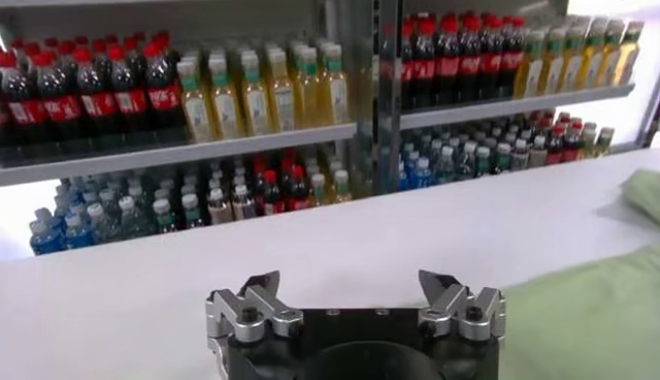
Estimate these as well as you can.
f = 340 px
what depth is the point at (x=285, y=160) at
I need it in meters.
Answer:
1.016 m
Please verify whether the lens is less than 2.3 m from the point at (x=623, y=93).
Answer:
Yes
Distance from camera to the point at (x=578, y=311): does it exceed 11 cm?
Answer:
Yes
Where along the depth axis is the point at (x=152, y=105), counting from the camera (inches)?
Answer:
31.9 in
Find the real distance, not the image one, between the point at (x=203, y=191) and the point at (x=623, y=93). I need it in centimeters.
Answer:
140.9 cm
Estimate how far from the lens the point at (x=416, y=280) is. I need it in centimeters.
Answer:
30.7 cm
